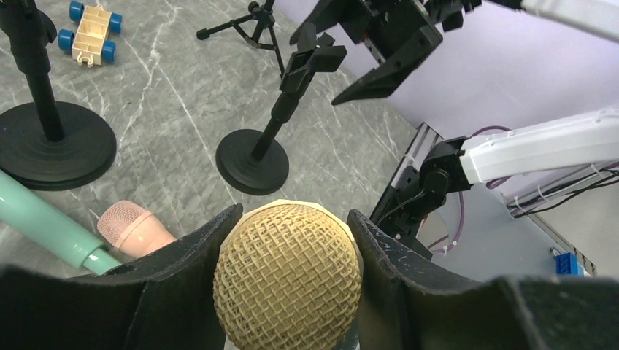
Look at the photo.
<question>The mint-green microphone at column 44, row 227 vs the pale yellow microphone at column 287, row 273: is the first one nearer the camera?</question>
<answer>no</answer>
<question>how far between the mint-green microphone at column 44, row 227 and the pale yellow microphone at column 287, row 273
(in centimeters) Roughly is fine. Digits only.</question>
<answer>31</answer>
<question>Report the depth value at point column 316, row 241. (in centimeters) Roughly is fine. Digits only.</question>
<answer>9</answer>
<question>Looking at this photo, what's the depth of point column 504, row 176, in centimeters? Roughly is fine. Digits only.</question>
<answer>43</answer>
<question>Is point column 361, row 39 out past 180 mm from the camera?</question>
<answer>yes</answer>
